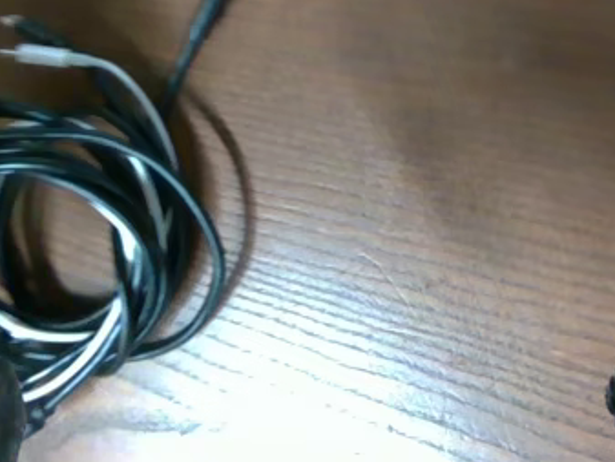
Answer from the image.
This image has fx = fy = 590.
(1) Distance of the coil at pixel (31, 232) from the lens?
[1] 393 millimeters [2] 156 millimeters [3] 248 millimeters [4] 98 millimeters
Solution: [3] 248 millimeters
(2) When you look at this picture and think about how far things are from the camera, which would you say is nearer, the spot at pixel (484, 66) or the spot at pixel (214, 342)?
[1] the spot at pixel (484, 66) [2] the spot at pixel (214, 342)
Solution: [1] the spot at pixel (484, 66)
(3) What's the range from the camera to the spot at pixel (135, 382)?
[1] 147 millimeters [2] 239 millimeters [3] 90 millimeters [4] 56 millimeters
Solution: [2] 239 millimeters
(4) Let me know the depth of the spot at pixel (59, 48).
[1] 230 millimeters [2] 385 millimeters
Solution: [1] 230 millimeters
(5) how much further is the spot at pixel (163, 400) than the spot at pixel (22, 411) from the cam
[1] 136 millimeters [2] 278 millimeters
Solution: [1] 136 millimeters
